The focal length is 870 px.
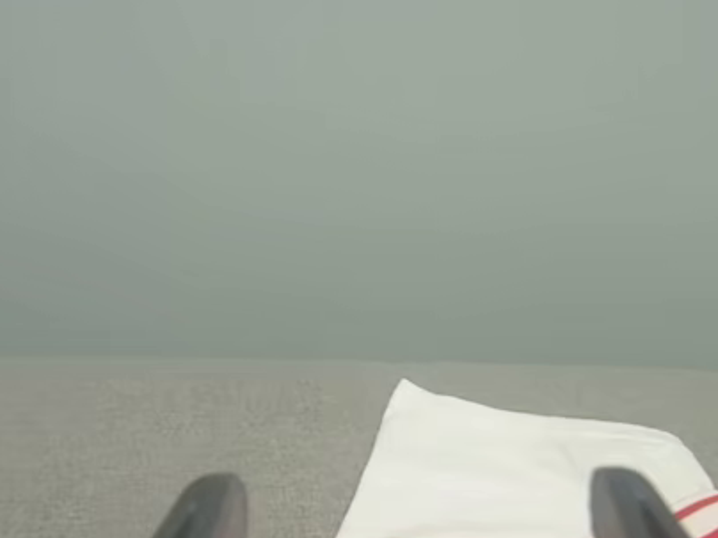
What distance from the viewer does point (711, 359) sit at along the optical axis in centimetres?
78.9

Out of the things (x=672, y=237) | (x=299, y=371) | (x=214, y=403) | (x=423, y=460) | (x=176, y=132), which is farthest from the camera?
(x=672, y=237)

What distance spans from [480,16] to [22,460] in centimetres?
45.4

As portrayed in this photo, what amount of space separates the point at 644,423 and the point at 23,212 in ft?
1.507

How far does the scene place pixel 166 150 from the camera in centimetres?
63.8

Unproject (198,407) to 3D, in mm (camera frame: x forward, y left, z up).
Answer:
(346, 63, -55)

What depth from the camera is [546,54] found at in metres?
0.649

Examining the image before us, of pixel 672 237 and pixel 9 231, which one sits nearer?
pixel 9 231

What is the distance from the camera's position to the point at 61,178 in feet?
2.085

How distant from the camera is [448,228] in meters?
0.695

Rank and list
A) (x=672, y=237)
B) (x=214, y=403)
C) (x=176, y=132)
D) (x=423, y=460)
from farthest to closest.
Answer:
(x=672, y=237)
(x=176, y=132)
(x=214, y=403)
(x=423, y=460)

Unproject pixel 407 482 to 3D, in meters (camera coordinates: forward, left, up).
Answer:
(0.296, -0.017, -0.074)

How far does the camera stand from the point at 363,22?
62.2cm

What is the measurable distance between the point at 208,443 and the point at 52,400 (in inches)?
2.63

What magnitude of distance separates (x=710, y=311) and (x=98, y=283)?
51.5cm

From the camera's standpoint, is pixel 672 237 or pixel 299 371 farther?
pixel 672 237

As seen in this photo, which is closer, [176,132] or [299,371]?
[299,371]

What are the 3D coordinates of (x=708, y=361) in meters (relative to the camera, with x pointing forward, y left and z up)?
(0.789, -0.324, -0.084)

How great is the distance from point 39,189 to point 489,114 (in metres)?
0.319

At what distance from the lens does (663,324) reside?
30.11 inches

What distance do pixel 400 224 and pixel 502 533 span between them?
17.11 inches

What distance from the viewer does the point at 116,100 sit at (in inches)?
24.37

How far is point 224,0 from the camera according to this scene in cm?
60.4
